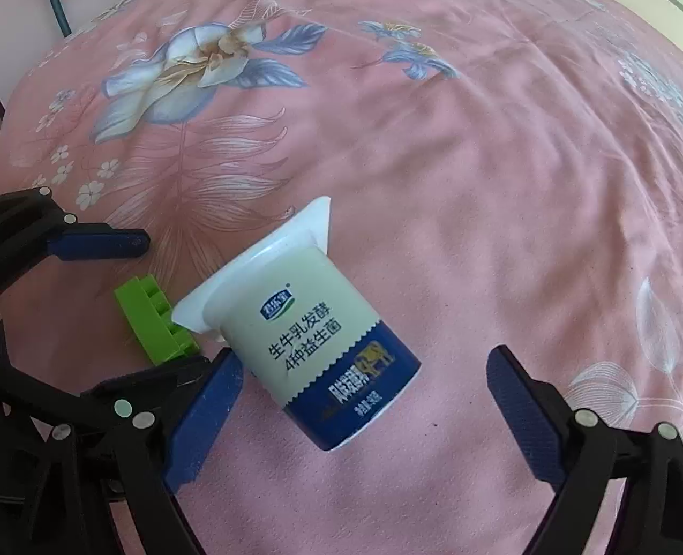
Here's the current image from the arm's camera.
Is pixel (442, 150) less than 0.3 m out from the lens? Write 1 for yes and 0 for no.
1
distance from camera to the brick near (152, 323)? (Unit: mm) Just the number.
118
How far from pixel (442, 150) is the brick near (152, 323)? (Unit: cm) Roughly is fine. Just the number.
19
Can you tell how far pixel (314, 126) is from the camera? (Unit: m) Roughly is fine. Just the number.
0.20
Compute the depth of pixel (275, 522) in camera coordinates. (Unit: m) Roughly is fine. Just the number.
0.10
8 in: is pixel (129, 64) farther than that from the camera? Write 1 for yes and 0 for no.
1
